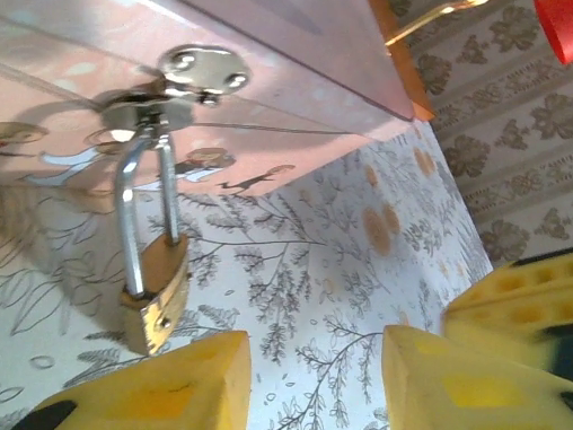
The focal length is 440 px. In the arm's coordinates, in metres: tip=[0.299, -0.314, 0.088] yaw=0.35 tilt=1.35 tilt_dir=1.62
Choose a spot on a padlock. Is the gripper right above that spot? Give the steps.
Padlock: pixel (155, 292)
Going straight down, the gripper lands at: (119, 412)
Offset right in the picture ≈ -0.014 m (measured in the arm's xy plane; from this camera angle, the point appears right of the landing spot)
Offset up in the picture ≈ 0.023 m
Picture right, in the arm's axes = (cos(yaw), sin(yaw)) = (cos(0.35), sin(0.35)) = (0.939, 0.343)
Picture up, in the arm's axes = (-sin(yaw), cos(yaw)) = (-0.343, 0.939)
Move = offset right × picture right + offset up × picture up = -0.014 × (0.939, 0.343) + 0.023 × (-0.343, 0.939) = (-0.021, 0.017) m
Goal = tip + move = (0.299, -0.314) + (-0.021, 0.017) = (0.278, -0.297) m
Distance to move = √((-0.021)² + 0.017²) = 0.027 m
Lined up (within 0.02 m)? 0.027 ≥ 0.02, so no
